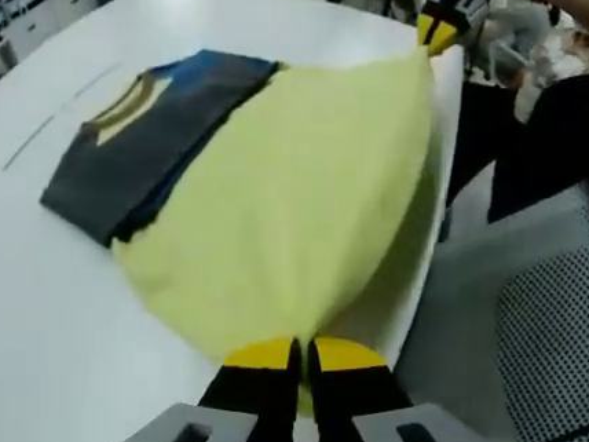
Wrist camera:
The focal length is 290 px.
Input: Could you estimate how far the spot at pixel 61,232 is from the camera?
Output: 23.4 centimeters
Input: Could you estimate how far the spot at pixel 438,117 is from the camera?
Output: 33.8 centimeters
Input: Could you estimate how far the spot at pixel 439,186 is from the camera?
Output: 28.0 centimeters
